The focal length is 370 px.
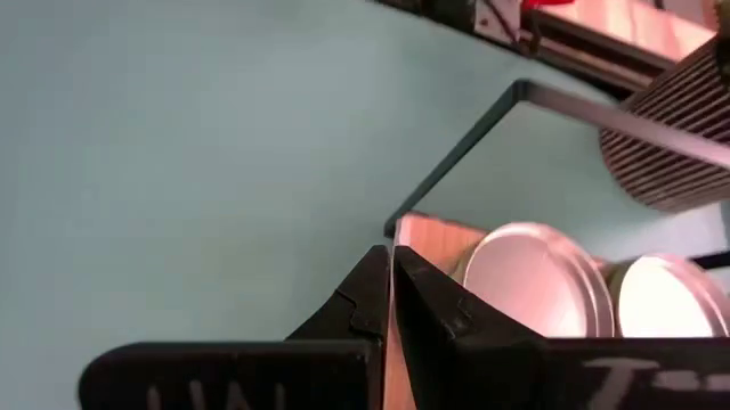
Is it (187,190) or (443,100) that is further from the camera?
(443,100)

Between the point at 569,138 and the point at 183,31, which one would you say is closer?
the point at 183,31

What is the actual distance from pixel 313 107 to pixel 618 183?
1.017ft

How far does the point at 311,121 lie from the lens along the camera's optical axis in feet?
1.025

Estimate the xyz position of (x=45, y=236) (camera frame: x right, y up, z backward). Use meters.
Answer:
(-0.206, -0.020, -0.237)

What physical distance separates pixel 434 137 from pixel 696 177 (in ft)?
0.741

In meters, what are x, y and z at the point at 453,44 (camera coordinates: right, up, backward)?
(0.092, 0.166, -0.384)

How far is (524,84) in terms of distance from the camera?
14.0 centimetres

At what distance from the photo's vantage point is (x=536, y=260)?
0.478 ft

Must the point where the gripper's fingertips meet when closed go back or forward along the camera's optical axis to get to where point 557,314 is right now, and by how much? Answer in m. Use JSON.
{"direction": "forward", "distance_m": 0.030}

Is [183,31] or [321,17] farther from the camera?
[321,17]

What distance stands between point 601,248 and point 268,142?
1.013 feet

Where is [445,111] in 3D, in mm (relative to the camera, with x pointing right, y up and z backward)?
(76, 89, -350)

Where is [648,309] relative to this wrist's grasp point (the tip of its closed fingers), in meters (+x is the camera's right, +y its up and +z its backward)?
(0.106, -0.024, -0.042)

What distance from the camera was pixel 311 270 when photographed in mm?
269

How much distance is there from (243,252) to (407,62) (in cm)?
23.6

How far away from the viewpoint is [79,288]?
23.2 cm

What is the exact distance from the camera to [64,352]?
218mm

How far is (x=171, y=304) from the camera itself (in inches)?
9.46

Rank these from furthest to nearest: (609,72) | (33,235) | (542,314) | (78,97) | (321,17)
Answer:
(609,72), (321,17), (78,97), (33,235), (542,314)

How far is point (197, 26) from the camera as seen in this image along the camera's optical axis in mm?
320

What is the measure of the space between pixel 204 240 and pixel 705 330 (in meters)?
0.278

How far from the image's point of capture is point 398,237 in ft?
0.822

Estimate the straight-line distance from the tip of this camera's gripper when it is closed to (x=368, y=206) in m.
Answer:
0.188

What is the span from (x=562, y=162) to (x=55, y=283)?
420mm

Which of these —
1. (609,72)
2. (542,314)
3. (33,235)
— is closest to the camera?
(542,314)

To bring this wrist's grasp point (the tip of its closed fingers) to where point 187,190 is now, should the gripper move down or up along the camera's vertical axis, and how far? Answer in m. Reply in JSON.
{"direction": "up", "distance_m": 0.029}
